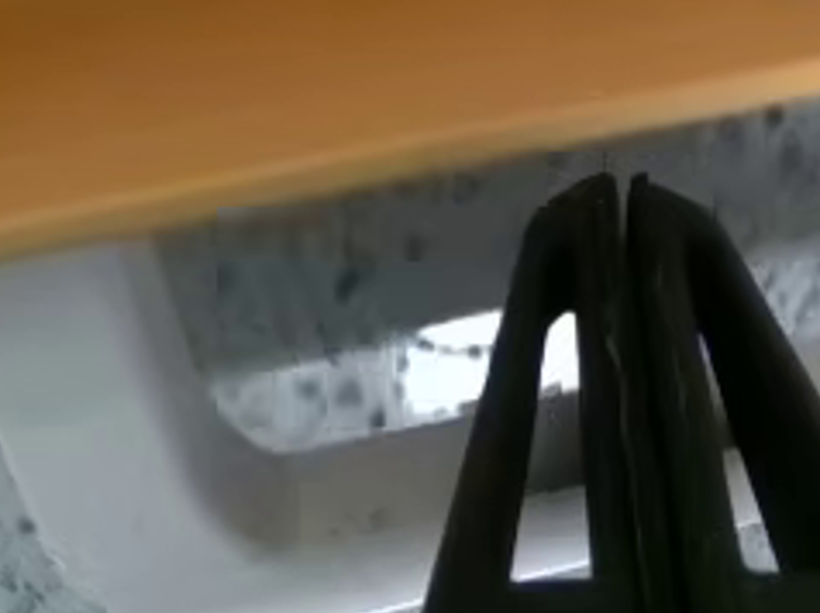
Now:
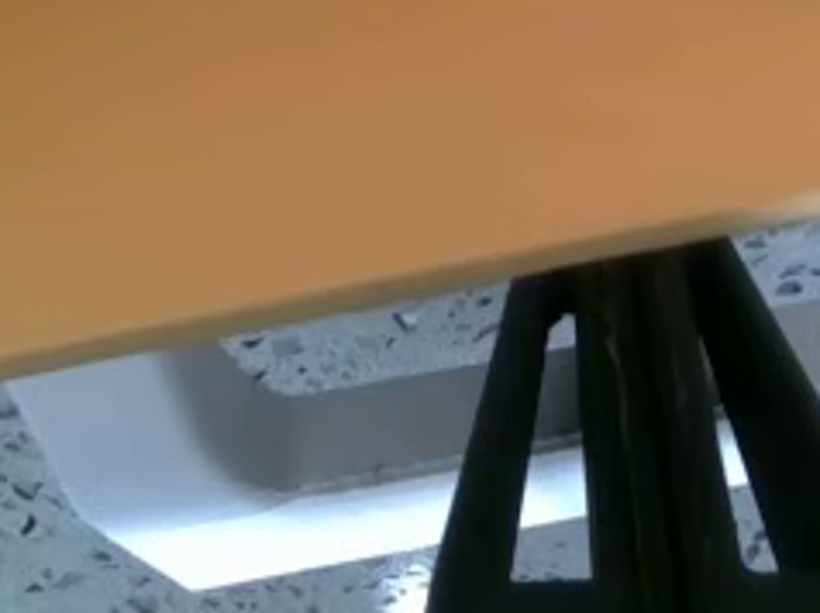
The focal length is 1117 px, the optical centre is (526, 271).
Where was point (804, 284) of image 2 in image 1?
out of view
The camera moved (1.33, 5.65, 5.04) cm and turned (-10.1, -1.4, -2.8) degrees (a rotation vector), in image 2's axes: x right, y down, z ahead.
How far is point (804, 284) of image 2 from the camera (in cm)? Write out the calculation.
In image 1: out of view, so can't triangulate
Estimated depth ≈ 14.9 cm
